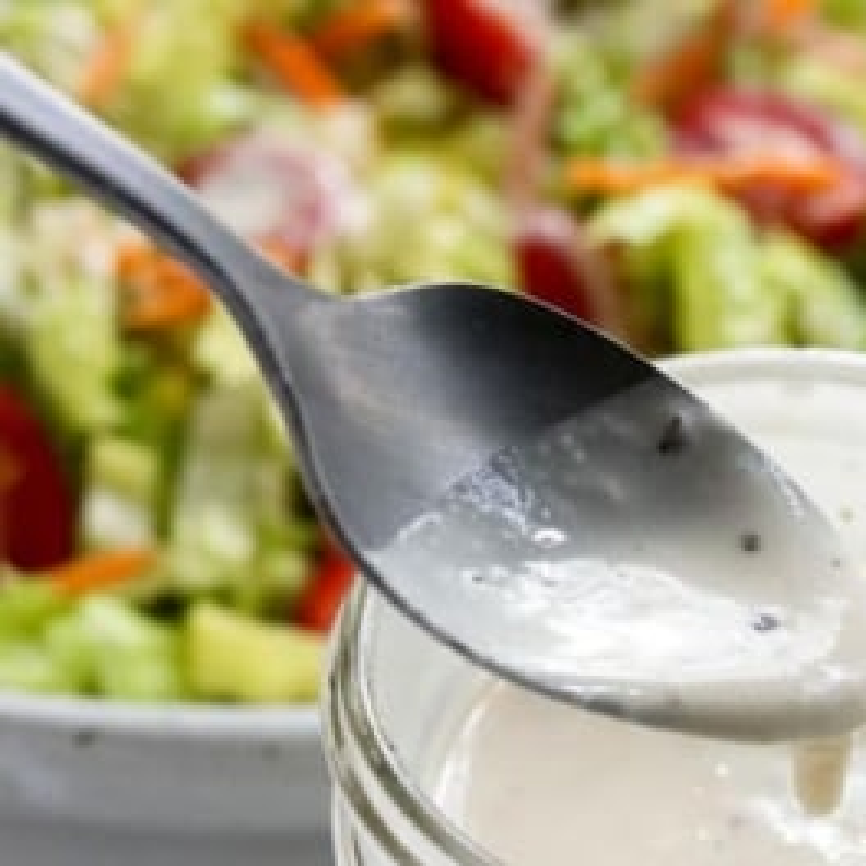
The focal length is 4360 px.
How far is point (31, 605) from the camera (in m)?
0.444
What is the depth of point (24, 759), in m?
0.400
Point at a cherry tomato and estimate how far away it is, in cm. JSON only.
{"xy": [788, 136], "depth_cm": 49.1}
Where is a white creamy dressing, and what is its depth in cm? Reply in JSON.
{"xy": [798, 818], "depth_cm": 35.2}
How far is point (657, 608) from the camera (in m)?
0.342
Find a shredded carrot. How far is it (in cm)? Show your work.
Location: (706, 172)
Edge pixels: (565, 175), (841, 168)
Span in the image = sqrt((841 - 565)^2 + (175 - 168)^2) = 276 px
Physical span ≈ 3.1 cm
Distance from the camera = focal length * physical span / span in the image = 4360 * 3.1 / 276 = 49.0 cm
